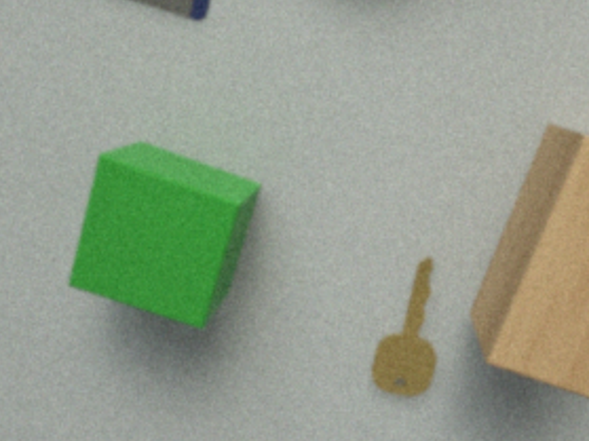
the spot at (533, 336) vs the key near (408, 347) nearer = spot at (533, 336)
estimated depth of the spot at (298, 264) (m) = 0.25
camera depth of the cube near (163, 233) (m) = 0.22
